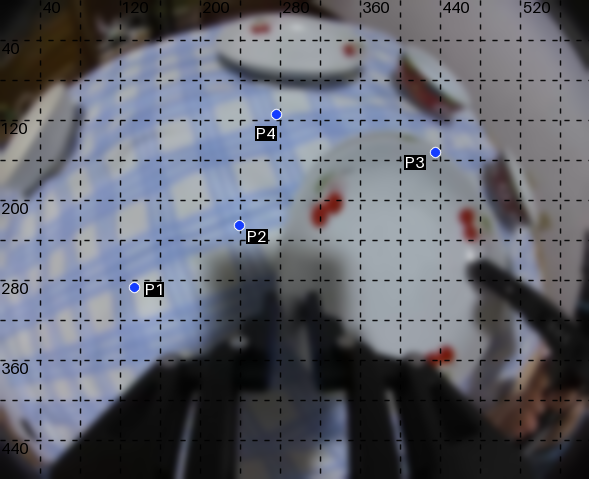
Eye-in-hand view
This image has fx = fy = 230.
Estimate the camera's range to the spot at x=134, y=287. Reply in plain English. Estimated at 12.8 centimeters.
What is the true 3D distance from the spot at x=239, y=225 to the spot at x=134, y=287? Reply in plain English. approx 8.8 centimeters
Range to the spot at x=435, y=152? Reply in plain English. Its depth is about 14.0 centimeters.
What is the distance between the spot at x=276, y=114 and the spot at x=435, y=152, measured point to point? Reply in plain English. That's roughly 12.9 centimeters.
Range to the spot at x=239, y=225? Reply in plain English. Approximately 15.0 centimeters.
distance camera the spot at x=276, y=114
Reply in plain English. Approximately 16.3 centimeters.
